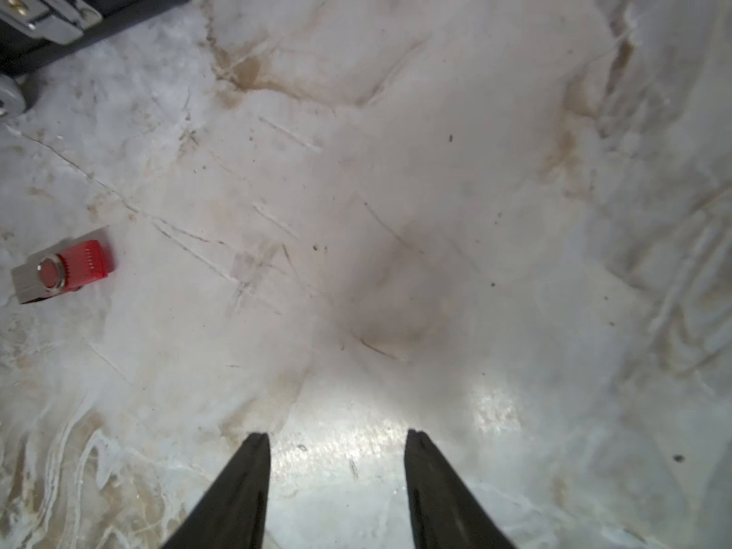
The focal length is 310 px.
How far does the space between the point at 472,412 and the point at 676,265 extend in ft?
0.265

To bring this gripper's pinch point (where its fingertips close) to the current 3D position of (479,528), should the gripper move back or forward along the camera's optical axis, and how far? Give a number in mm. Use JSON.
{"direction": "back", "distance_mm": 33}

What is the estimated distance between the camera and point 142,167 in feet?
0.441

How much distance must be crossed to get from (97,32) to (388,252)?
15.3cm

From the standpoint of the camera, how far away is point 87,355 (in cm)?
14.6

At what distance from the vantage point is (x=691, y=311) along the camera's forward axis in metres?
0.111

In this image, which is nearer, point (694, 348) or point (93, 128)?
point (694, 348)

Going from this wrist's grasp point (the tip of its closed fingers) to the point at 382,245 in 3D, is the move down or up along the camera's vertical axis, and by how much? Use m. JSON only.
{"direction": "up", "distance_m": 0.061}

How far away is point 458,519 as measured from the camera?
0.064m

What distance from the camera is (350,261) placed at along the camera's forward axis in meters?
0.124

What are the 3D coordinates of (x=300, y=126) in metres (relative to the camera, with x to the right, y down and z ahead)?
(-0.027, -0.056, 0.123)

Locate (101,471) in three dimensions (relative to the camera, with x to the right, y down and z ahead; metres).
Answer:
(-0.140, 0.097, 0.150)

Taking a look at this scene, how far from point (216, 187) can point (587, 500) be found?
184 mm

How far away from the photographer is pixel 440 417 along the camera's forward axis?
12.4cm

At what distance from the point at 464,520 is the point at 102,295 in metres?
0.174

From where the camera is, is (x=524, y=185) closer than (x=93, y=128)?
Yes

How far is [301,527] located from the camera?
13.6 cm

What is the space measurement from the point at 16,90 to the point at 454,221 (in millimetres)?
204

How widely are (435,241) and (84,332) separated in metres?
0.177

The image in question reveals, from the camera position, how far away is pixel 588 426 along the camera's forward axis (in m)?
0.117

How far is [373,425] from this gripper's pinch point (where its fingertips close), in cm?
3.5

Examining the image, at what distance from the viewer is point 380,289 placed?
0.123m

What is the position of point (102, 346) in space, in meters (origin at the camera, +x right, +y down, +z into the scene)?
(-0.134, 0.034, 0.144)

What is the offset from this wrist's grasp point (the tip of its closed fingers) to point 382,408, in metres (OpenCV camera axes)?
(0.014, 0.001, 0.032)
